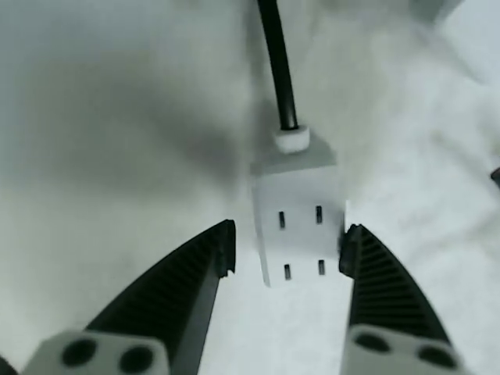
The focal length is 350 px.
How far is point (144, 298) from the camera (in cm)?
9.2
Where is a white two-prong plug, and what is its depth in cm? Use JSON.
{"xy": [299, 201], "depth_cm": 11.6}
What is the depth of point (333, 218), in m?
0.12
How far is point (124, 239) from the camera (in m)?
0.14
